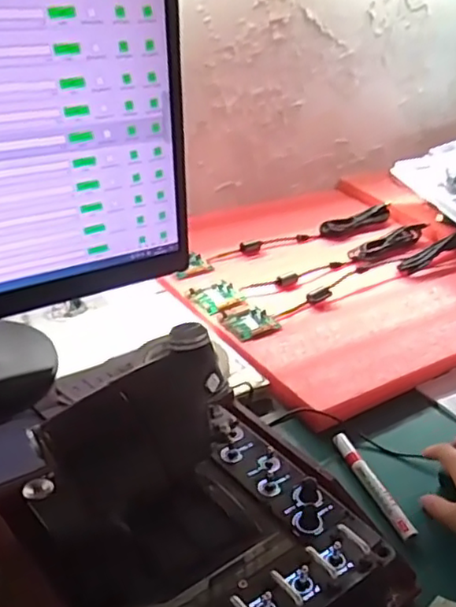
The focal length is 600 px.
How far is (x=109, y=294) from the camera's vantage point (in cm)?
82.4

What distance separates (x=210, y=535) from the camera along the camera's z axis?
16.48 inches

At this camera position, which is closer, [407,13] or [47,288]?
[47,288]

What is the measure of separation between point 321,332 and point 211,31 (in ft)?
1.471

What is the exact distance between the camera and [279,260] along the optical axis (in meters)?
0.886

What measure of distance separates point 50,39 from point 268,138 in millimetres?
498

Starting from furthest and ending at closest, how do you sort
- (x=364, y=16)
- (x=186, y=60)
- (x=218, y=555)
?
1. (x=364, y=16)
2. (x=186, y=60)
3. (x=218, y=555)

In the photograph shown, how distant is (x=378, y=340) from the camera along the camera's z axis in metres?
0.721

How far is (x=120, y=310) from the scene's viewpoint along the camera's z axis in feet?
2.558

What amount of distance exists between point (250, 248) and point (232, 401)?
1.231 ft

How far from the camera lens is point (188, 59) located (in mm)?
922

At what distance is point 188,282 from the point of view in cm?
82.9

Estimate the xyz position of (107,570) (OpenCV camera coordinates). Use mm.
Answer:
(-83, 182, 399)

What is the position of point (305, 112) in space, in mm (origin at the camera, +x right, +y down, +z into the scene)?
(128, -290, 1033)

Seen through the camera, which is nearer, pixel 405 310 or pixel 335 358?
pixel 335 358

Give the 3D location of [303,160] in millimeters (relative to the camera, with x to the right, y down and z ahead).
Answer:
(131, -229, 1070)

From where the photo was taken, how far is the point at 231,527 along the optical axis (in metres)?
0.423

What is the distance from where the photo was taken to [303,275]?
84.3 centimetres

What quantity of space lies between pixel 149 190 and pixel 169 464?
32.4 cm

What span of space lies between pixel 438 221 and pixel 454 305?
22.0 centimetres

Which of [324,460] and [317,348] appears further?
[317,348]

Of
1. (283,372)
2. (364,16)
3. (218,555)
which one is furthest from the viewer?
(364,16)

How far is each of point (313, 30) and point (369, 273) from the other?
0.387m
